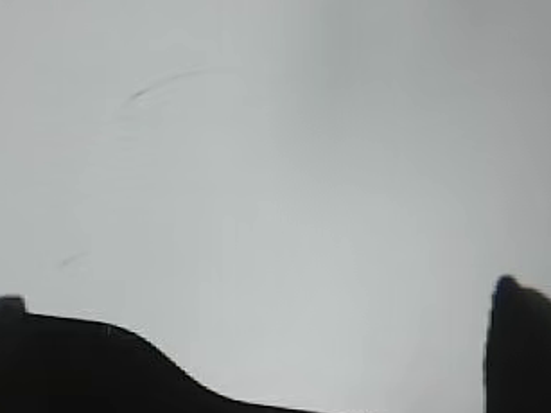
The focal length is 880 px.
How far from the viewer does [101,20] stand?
352 millimetres

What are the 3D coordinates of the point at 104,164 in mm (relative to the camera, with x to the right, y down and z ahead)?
(-70, -17, 358)

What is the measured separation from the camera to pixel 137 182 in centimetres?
35.7

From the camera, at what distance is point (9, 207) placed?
1.206 feet

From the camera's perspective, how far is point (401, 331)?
346 millimetres

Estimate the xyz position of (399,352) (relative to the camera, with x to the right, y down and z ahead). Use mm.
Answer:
(48, 57, 347)

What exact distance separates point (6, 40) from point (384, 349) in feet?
0.648

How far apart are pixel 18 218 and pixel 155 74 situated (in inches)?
3.31

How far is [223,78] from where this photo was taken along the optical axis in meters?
0.346

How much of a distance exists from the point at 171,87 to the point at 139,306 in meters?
0.091

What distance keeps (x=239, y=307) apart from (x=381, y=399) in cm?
6.6

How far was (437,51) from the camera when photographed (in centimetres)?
33.2

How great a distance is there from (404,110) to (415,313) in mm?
79

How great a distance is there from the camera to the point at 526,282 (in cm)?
33.6

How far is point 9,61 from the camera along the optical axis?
36.0 cm

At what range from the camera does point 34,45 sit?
357 millimetres

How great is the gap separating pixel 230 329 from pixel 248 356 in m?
0.013

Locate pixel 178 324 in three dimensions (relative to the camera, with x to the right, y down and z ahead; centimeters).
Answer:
(-3.9, 4.8, 36.1)
